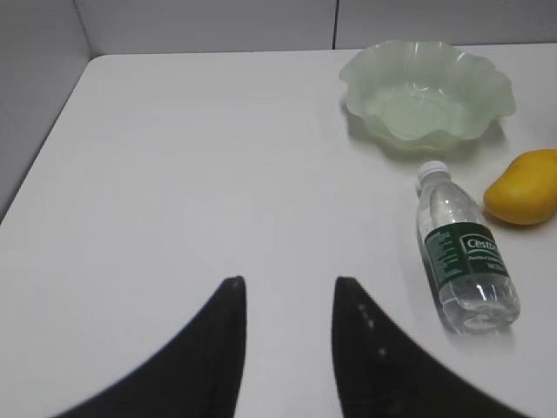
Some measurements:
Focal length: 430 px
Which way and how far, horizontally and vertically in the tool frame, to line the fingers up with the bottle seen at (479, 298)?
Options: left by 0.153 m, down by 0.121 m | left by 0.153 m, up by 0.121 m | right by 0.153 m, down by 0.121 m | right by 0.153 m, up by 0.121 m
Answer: right by 0.153 m, down by 0.121 m
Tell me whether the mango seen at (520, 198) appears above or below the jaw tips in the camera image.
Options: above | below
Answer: above
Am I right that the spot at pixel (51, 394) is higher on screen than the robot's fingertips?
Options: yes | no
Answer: no
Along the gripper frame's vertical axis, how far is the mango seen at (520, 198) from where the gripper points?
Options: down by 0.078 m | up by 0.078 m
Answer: down by 0.078 m
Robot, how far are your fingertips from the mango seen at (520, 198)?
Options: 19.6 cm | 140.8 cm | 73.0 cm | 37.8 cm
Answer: 37.8 cm
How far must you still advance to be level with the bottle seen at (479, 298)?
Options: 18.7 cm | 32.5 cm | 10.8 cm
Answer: 18.7 cm
